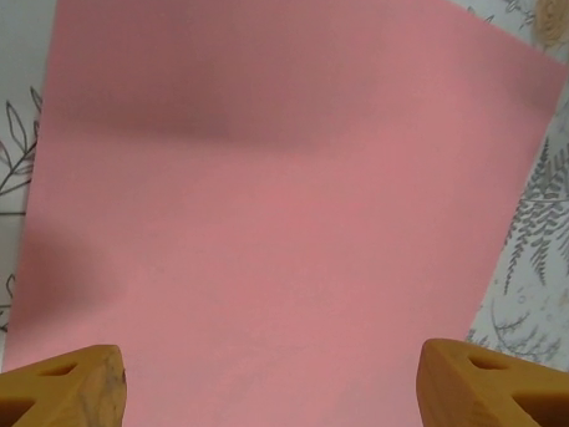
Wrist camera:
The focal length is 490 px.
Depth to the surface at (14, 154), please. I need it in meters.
It's 0.085 m away.

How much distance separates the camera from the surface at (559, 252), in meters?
Depth: 0.268 m.

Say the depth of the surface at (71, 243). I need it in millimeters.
Approximately 98 mm.

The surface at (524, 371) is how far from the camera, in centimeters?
Its depth is about 7.9 cm.

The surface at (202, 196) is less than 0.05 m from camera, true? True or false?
false

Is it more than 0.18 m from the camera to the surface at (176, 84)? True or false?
false

